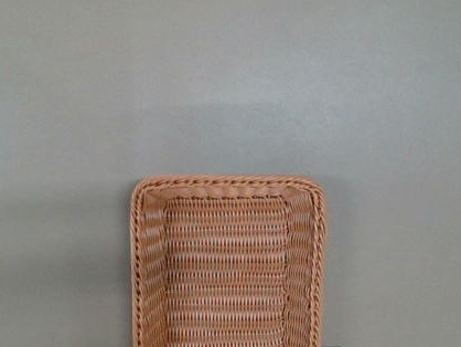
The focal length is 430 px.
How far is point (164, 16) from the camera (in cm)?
55.1
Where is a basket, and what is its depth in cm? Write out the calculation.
Location: (227, 249)
Edge pixels: (133, 302), (320, 302)
Size in pixels = 320 - 133 = 187 px
True size ≈ 23.8 cm
Distance from the camera = focal length · true size / size in pixels = 430 · 23.8 / 187 = 54.7 cm
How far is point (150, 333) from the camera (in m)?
0.567
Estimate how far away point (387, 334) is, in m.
0.616
